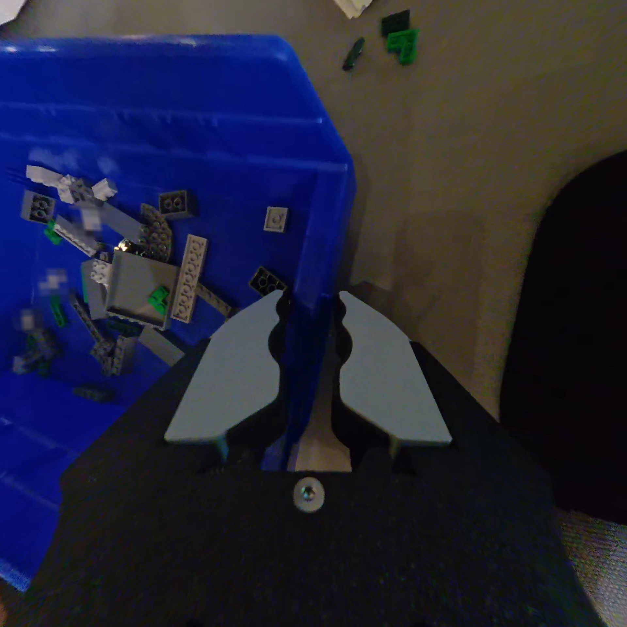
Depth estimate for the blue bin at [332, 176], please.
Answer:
Approx. 12.3 cm.
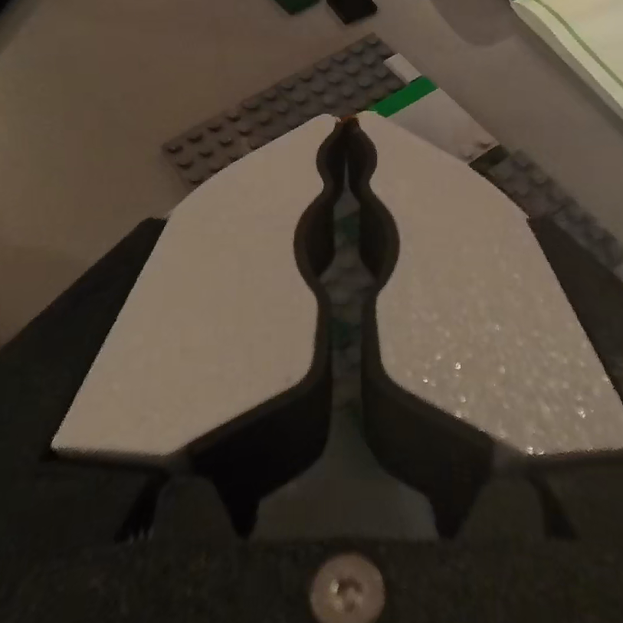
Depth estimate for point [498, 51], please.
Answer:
Approx. 22.8 cm.
